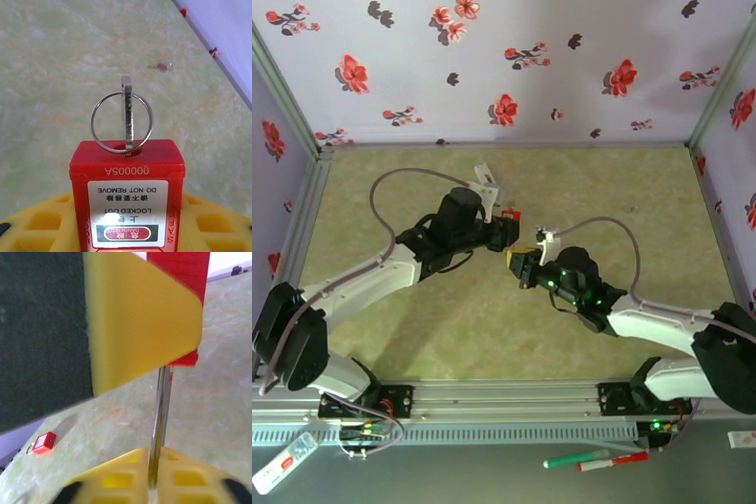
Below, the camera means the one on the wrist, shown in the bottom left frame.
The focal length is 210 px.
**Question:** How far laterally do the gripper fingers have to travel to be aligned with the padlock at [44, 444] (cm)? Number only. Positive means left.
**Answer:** 23.2

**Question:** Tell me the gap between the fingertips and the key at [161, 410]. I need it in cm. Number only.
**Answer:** 2.4

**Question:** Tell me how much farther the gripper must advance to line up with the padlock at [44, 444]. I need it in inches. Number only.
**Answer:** 10.9

